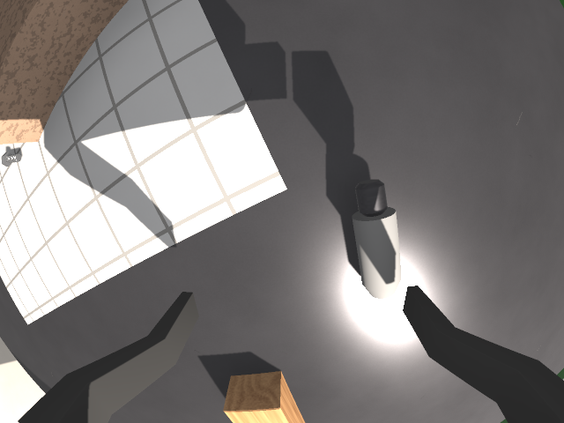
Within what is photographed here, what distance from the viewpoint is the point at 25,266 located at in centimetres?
13.3

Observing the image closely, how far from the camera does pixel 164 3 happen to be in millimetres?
92

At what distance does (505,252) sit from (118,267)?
236 millimetres

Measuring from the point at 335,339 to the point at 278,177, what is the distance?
96 mm

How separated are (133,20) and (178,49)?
40 mm

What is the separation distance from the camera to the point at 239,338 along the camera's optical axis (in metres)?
0.133

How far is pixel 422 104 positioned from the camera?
0.101 metres

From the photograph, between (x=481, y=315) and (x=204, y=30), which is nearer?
(x=204, y=30)

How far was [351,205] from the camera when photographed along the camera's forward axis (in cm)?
11.4

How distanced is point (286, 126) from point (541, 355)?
0.350m

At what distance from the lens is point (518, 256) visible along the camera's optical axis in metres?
0.117

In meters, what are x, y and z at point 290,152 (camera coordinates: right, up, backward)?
(0.003, 0.026, -0.109)

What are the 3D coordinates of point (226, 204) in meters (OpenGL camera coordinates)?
(-0.026, 0.003, -0.115)

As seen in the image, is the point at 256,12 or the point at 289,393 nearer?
the point at 256,12

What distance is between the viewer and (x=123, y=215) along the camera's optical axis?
0.389 ft

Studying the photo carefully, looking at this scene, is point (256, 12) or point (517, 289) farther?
point (517, 289)

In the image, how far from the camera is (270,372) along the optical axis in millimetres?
139

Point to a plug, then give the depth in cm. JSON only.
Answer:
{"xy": [376, 240], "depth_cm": 9.7}
